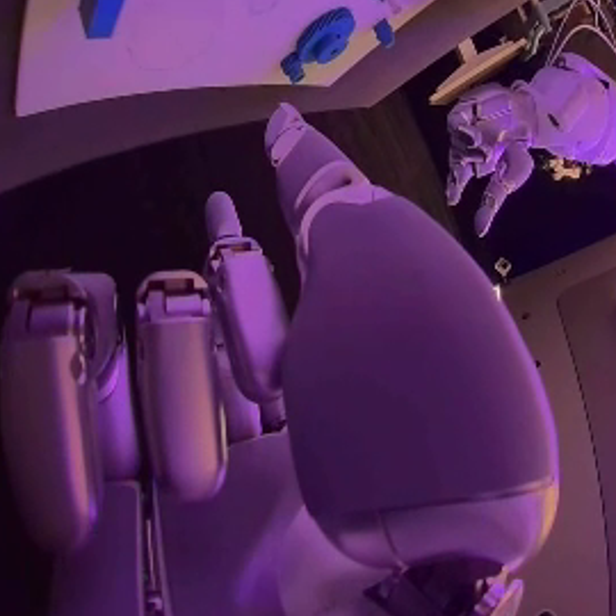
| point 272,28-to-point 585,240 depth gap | 2.12 meters |
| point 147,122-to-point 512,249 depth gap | 2.43 meters |
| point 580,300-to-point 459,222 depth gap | 0.74 meters |
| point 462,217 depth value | 2.66 meters |
